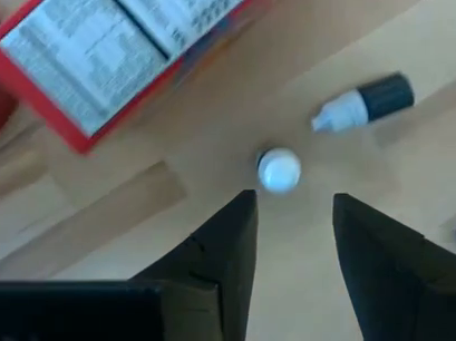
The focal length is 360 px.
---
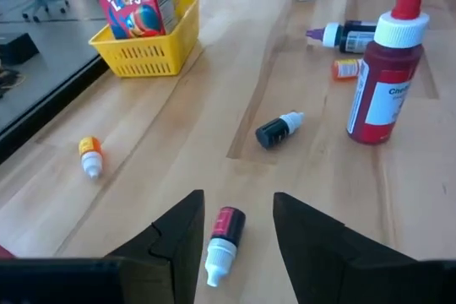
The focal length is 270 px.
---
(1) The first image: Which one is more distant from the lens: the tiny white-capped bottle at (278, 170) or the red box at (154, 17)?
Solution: The tiny white-capped bottle.
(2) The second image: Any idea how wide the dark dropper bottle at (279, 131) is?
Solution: Approx. 1.8cm.
